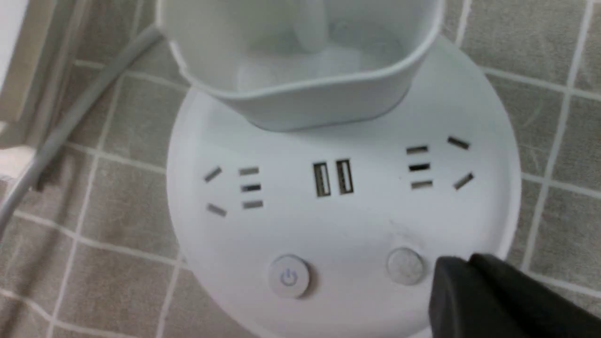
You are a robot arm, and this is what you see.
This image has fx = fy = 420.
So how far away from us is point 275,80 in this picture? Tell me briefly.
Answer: 16.0 centimetres or so.
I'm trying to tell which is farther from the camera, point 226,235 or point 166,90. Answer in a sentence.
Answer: That's point 166,90.
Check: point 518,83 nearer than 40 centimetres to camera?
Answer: yes
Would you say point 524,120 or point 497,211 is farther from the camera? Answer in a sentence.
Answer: That's point 524,120.
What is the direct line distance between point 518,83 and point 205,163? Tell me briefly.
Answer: Estimated: 13.1 centimetres.
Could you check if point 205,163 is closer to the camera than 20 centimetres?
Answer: yes
